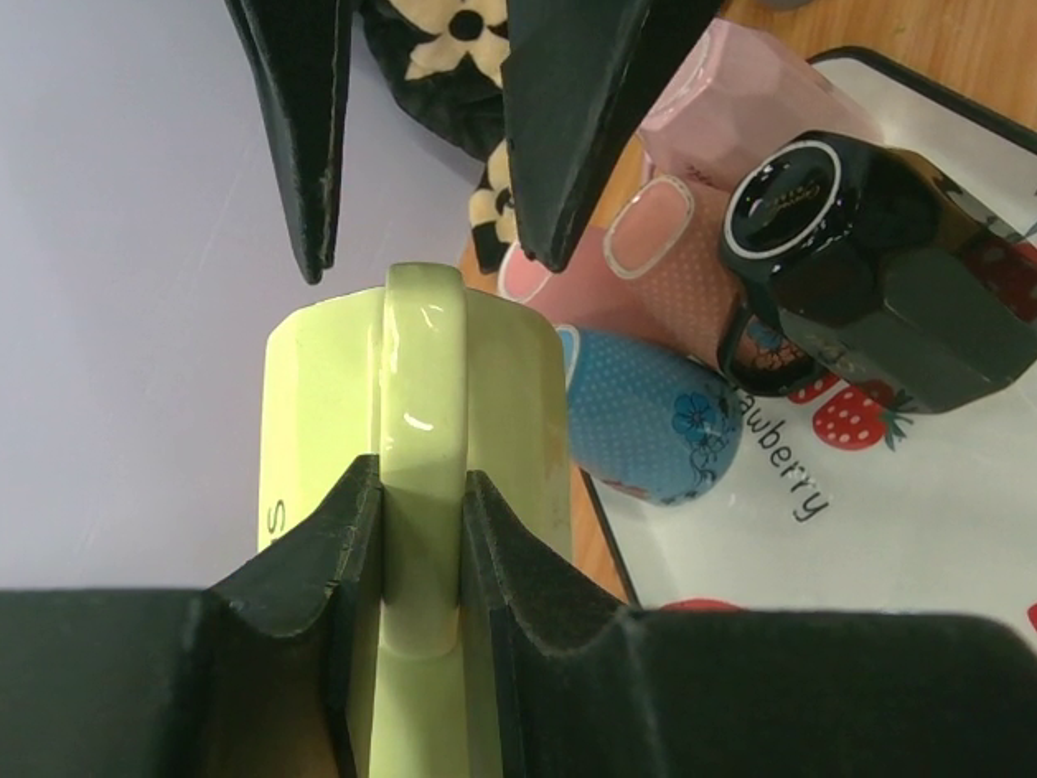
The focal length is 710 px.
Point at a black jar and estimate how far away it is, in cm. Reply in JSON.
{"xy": [887, 269], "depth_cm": 23.8}
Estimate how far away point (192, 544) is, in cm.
62.6
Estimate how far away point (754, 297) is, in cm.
27.4
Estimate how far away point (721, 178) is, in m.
0.35
